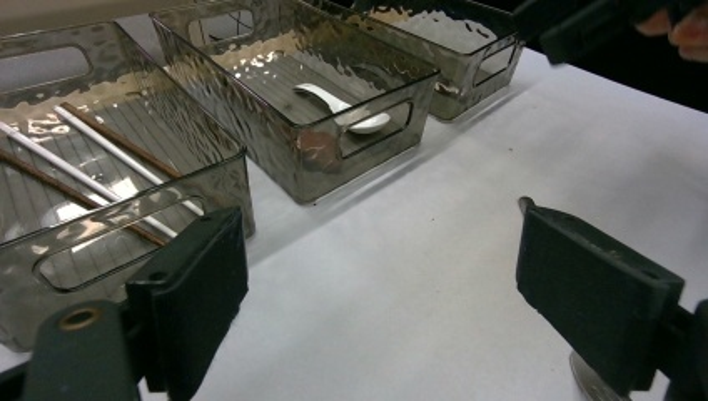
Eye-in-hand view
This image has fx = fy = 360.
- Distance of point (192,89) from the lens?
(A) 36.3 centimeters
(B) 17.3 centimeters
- (A)
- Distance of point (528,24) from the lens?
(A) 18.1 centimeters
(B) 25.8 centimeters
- (B)
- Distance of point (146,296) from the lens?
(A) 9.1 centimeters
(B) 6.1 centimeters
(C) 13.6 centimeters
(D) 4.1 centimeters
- (B)
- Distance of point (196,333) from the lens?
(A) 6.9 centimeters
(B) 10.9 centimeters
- (A)
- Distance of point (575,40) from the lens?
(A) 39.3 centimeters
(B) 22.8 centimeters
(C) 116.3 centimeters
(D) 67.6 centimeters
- (B)
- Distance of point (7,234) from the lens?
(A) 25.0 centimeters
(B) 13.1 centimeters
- (A)
